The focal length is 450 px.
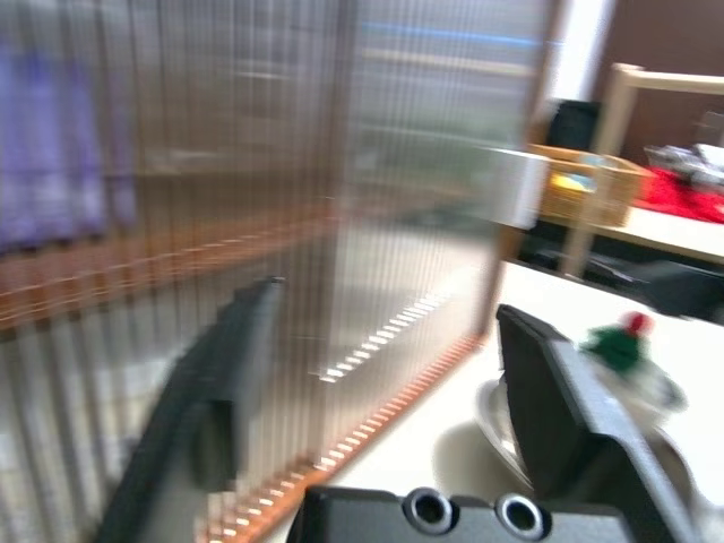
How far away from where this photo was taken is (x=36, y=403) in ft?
0.411

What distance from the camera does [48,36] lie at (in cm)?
10.8

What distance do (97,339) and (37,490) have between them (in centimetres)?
4.7

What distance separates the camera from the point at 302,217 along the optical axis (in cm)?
18.6

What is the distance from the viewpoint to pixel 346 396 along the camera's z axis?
23.0 centimetres

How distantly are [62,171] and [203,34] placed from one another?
5.9cm

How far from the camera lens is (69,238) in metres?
0.124

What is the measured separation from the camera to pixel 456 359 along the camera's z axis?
0.345 m

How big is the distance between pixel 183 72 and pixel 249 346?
0.323ft

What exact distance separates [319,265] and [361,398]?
0.290 ft

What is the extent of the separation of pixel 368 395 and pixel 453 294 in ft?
0.320

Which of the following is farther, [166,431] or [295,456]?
[295,456]

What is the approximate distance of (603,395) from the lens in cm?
8.0

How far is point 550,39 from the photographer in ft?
1.013

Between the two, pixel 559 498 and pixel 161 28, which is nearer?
pixel 559 498

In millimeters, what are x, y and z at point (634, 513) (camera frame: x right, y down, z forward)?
(42, 37, 68)

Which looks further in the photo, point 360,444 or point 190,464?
point 360,444

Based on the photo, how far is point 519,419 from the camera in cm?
9.5

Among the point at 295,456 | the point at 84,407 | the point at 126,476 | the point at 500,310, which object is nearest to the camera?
the point at 126,476

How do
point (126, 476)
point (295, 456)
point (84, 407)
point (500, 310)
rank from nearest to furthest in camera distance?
point (126, 476), point (500, 310), point (84, 407), point (295, 456)

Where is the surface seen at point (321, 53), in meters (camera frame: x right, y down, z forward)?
(-0.016, -0.087, 0.175)

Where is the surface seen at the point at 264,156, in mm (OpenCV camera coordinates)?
(-36, -44, 167)

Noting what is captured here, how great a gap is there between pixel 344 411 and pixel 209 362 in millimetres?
164
